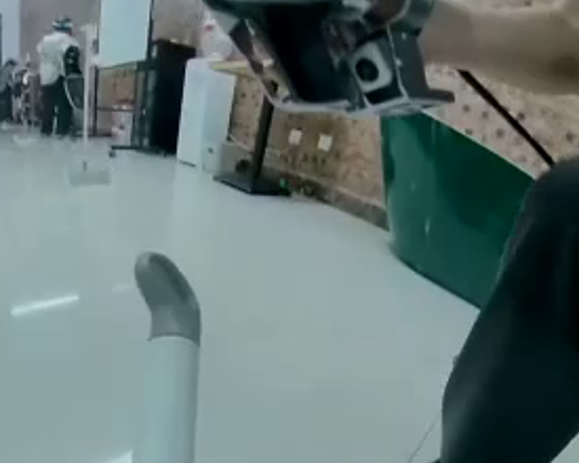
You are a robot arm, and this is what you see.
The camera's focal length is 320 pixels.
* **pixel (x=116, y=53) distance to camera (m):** 2.78
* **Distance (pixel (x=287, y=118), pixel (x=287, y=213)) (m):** 1.02
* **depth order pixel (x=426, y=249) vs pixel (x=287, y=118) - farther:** pixel (x=287, y=118)
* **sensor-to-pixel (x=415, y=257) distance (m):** 1.58
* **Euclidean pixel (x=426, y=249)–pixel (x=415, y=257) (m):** 0.07
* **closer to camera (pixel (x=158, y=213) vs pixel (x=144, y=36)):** pixel (x=158, y=213)
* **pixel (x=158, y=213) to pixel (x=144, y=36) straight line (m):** 2.18
